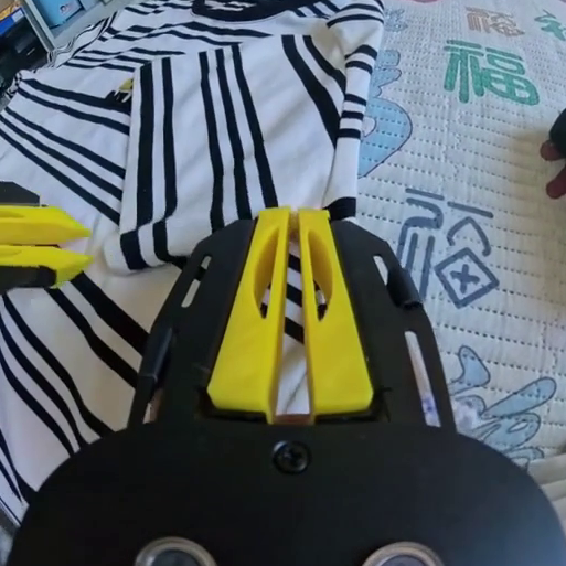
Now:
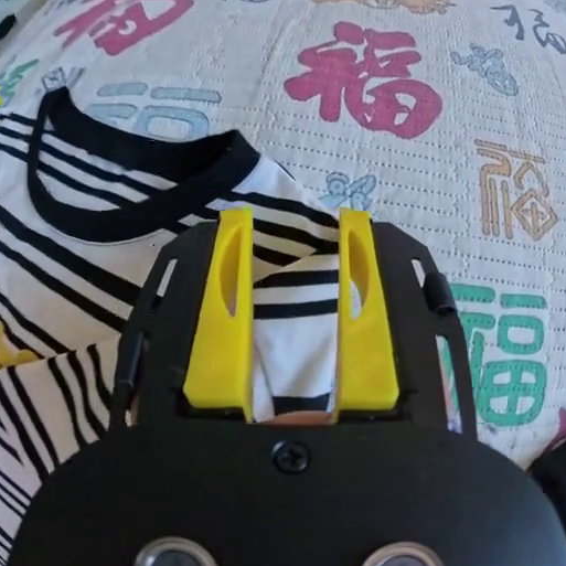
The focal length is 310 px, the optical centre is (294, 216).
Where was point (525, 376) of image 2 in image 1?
[518, 83]
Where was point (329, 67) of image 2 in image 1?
out of view
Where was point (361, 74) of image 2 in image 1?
out of view
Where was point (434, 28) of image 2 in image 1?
out of view
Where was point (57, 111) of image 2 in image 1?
out of view
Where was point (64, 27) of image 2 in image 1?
out of view
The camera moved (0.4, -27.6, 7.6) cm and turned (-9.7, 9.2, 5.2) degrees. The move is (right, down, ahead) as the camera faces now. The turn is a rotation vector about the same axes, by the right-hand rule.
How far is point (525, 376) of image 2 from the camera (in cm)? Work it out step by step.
Same point in image 1: (518, 83)
Lens distortion: too large to triangulate
Depth by eye ≈ 14.9 cm
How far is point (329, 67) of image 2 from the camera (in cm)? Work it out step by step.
Same point in image 1: out of view, so can't triangulate
Depth by eye ≈ 23.7 cm
